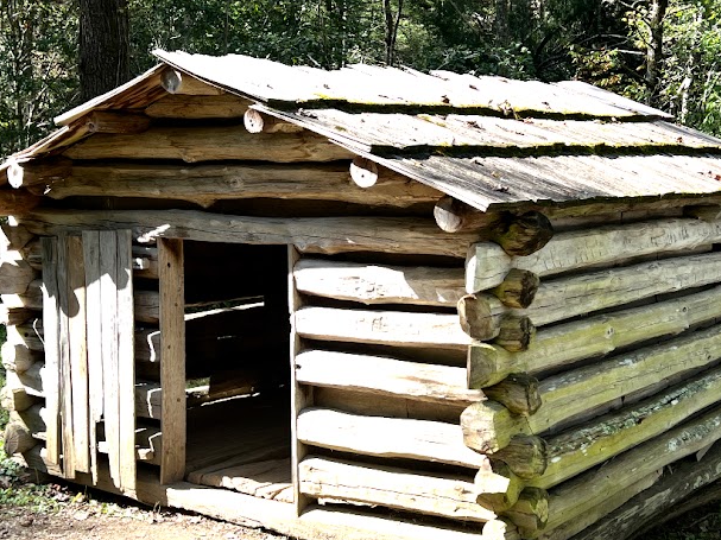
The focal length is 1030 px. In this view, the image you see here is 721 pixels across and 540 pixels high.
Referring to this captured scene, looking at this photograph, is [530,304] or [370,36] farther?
[370,36]

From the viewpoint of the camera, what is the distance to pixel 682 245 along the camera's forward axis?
782 centimetres

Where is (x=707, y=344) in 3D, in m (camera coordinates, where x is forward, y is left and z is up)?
(8.26, -2.79, -0.60)

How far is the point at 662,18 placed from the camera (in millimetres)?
16631

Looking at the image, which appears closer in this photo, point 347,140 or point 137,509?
point 347,140

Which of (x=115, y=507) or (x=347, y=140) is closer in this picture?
(x=347, y=140)

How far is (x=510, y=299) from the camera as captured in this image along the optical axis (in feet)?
19.3

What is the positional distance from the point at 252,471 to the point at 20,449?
2154mm

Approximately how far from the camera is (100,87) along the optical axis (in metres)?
12.4

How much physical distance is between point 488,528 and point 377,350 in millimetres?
1369

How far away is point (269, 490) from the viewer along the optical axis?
7.38 metres

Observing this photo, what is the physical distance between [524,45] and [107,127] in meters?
13.9

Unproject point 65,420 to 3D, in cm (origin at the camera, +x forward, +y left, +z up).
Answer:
(827, 235, -121)

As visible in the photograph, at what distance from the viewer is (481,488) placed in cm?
597

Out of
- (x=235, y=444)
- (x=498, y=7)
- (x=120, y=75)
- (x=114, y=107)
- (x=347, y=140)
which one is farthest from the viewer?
(x=498, y=7)

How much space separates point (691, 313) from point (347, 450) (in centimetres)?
306

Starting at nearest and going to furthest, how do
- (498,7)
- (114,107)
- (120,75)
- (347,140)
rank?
(347,140), (114,107), (120,75), (498,7)

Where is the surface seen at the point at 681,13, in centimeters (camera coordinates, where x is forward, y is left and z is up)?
(1360, -421, 337)

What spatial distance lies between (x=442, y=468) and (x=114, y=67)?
7800 millimetres

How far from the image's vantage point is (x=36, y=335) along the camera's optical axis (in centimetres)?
872

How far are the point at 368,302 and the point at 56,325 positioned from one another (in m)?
3.09

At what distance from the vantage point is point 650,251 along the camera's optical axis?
24.3 feet

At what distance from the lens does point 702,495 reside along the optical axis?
883cm
